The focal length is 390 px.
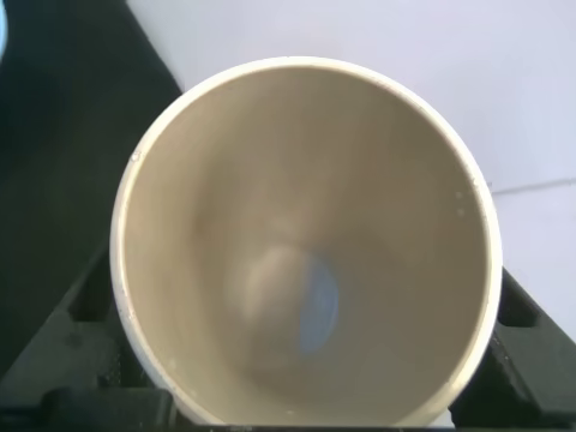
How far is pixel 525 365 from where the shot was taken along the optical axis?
0.237 feet

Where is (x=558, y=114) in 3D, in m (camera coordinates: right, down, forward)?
(0.195, -0.073, 0.295)

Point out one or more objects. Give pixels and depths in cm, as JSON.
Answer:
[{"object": "beige cup", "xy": [304, 241], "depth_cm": 14.1}]

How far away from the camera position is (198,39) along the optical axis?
1.097 feet

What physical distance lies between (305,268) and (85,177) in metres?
0.198

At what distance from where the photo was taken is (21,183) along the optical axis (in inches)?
8.92

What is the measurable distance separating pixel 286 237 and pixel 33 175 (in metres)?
0.188

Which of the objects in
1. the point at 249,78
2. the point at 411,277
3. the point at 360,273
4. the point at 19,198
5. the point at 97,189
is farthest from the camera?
the point at 97,189

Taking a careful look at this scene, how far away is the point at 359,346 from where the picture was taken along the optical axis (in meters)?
0.114

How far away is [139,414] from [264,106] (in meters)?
0.068

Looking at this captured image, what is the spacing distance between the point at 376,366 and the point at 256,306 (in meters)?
0.053

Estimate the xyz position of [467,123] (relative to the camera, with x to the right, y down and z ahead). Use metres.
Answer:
(0.140, -0.073, 0.317)

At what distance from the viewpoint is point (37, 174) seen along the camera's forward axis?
236mm

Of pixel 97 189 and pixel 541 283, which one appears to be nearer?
pixel 97 189

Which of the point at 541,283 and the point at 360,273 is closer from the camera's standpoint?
the point at 360,273

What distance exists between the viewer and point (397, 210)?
10.5cm

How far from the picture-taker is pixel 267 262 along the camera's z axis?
14.2 centimetres

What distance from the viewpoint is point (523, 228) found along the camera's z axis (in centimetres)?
35.0
